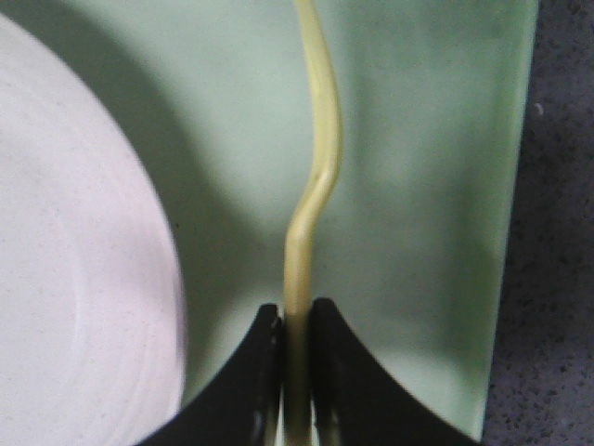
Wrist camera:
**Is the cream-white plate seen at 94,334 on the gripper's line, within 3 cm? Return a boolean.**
False

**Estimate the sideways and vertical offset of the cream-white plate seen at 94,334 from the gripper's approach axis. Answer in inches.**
Left: 2.7 in and down: 0.8 in

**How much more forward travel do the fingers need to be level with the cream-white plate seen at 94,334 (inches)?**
1.2 in

